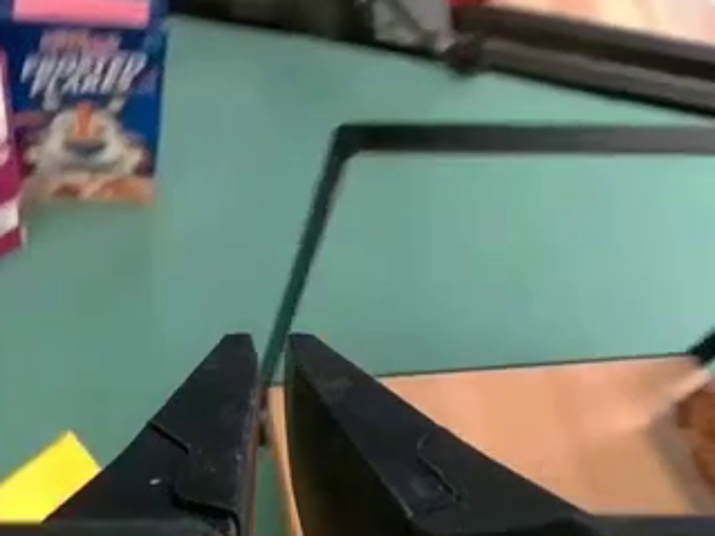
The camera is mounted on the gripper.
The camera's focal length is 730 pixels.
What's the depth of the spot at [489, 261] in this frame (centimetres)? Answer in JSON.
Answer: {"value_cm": 40.8}
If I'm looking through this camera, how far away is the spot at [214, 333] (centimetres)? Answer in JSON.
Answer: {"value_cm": 34.4}
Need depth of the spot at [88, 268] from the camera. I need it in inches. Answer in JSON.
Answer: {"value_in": 13.6}
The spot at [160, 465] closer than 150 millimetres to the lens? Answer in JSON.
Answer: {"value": true}
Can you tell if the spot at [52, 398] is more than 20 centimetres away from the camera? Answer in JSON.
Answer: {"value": true}
